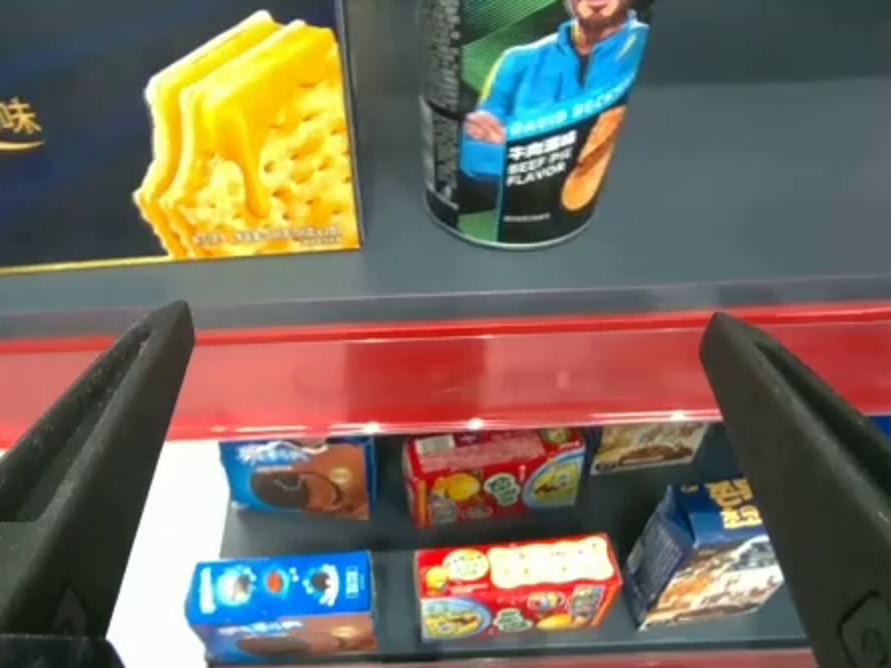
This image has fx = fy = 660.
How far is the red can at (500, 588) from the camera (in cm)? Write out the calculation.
True size ≈ 15.9 cm
Edge pixels: (420, 596), (619, 578)
Apparent size = sqrt((619 - 420)^2 + (596 - 578)^2) = 200 px
Depth = focal length * true size / apparent size = 660 * 15.9 / 200 = 52.5 cm
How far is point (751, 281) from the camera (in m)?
0.242
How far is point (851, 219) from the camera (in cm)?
26.4
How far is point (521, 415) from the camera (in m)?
0.259
